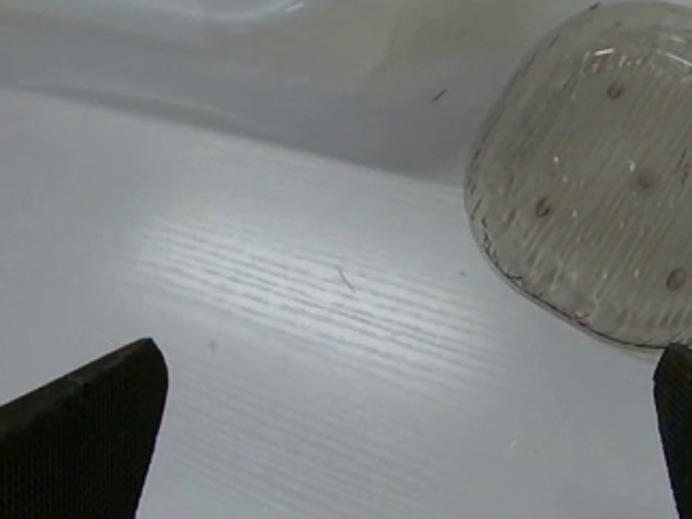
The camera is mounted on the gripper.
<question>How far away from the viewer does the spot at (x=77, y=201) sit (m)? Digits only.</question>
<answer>0.448</answer>
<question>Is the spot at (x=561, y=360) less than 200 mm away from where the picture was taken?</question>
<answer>nope</answer>
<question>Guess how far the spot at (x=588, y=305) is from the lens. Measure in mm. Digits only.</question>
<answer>349</answer>
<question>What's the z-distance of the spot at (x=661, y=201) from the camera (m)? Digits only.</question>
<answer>0.347</answer>
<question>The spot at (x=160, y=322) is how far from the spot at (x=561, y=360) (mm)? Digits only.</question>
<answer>193</answer>
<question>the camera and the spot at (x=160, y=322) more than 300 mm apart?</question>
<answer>yep</answer>
